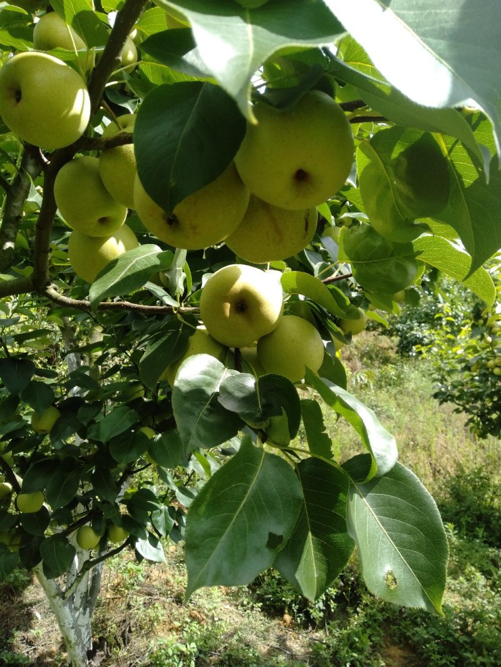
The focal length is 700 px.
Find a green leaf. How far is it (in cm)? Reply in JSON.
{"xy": [240, 519], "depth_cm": 48.4}
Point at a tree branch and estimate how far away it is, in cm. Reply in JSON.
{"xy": [112, 305], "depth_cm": 82.1}
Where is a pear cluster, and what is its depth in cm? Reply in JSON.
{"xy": [252, 325], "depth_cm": 64.1}
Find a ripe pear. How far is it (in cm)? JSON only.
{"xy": [297, 152], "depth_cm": 42.6}
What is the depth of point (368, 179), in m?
0.546
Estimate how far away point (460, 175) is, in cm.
50.5
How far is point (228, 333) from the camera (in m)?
0.645
